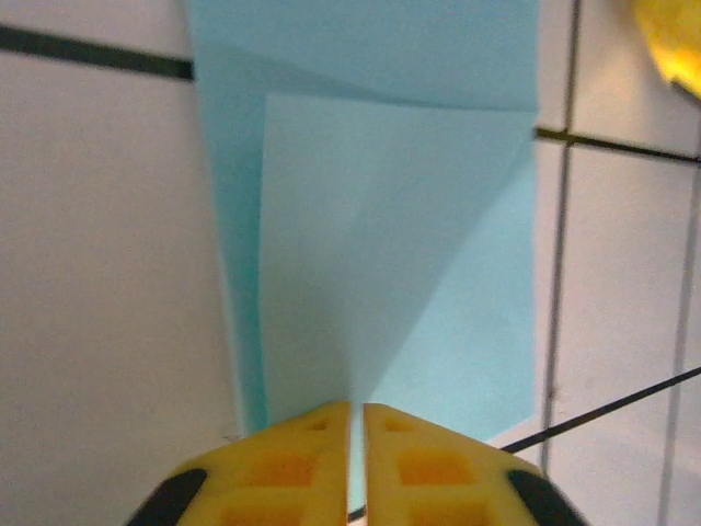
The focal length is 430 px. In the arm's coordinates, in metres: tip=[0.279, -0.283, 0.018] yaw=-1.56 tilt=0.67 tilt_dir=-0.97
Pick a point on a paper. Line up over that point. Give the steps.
Paper: pixel (394, 240)
Going straight down, the gripper lands at: (331, 407)
Error right in the picture ≈ 0.017 m
Error up in the picture ≈ 0.039 m
Picture right, in the arm's axes = (cos(yaw), sin(yaw)) = (cos(-1.56), sin(-1.56)) = (0.011, -1.000)
Picture up, in the arm's axes = (-sin(yaw), cos(yaw)) = (1.000, 0.011)
Move = error right · picture right + error up · picture up = 0.017 · (0.011, -1.000) + 0.039 · (1.000, 0.011) = (0.039, -0.017) m
New position = tip + move = (0.279, -0.283) + (0.039, -0.017) = (0.318, -0.300) m
Distance to move = √(0.039² + (-0.017)²) = 0.043 m
Lined up already (within 0.02 m)? 0.043 ≥ 0.02, so no
